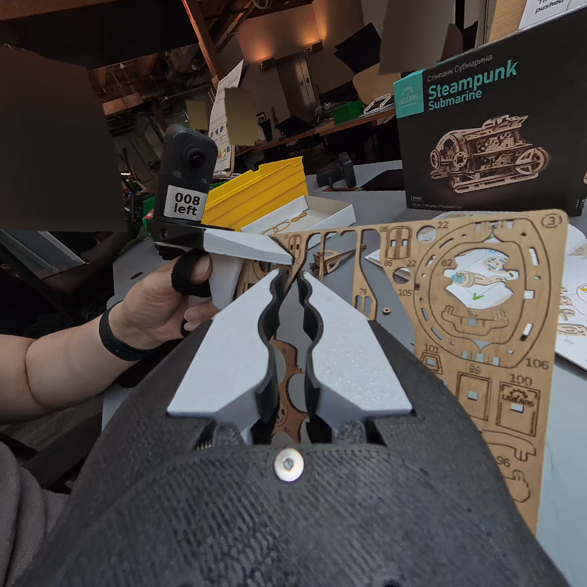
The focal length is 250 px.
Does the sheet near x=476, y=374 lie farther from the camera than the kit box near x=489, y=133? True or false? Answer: false
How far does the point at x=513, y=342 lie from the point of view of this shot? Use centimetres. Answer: I'd say 8.7 centimetres.
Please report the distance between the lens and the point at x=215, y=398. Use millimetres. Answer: I'd estimate 67 millimetres.
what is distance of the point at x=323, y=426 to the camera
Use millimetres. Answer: 176 millimetres.
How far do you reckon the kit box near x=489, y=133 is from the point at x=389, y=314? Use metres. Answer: My estimate is 0.228 metres.
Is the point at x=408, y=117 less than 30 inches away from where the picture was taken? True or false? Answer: true
